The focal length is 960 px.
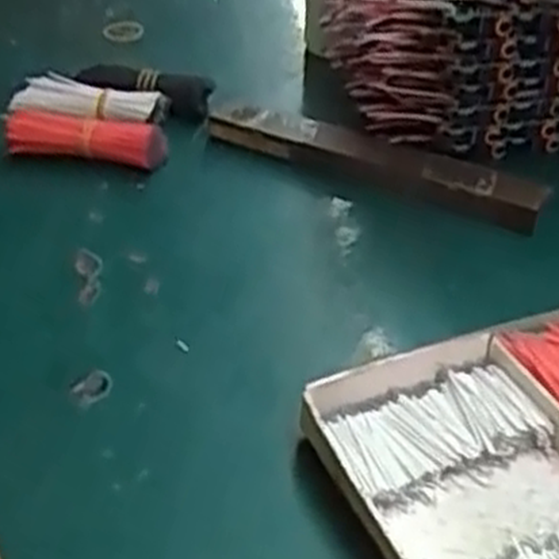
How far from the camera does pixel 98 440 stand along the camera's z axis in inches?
15.40

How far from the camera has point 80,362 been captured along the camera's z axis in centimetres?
42.9

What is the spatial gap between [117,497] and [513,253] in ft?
0.811

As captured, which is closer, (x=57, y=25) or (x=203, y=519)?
(x=203, y=519)

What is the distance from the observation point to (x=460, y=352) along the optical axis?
15.81 inches

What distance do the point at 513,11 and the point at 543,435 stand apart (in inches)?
9.75

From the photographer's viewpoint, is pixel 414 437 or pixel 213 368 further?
pixel 213 368

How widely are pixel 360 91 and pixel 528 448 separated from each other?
0.286 m

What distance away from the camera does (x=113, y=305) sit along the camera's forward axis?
45.9 centimetres

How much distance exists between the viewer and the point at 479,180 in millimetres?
523

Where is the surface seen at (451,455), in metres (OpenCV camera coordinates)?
(0.066, 0.068, 0.364)

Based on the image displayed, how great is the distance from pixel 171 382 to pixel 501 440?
0.463ft

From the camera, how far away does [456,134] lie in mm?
561

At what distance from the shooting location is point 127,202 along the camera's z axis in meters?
0.532

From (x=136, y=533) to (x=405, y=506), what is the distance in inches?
3.92

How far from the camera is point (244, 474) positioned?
14.56 inches

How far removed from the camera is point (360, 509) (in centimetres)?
33.5

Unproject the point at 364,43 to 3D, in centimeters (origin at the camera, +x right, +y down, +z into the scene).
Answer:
(4.9, -13.4, 55.3)

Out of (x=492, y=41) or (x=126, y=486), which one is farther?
(x=492, y=41)

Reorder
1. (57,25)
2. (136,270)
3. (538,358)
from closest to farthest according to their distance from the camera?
1. (538,358)
2. (136,270)
3. (57,25)

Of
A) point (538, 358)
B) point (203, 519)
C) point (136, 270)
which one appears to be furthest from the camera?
point (136, 270)

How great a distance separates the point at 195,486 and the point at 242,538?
0.098ft

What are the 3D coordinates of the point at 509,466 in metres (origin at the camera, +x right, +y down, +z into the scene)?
(0.090, 0.073, 0.367)
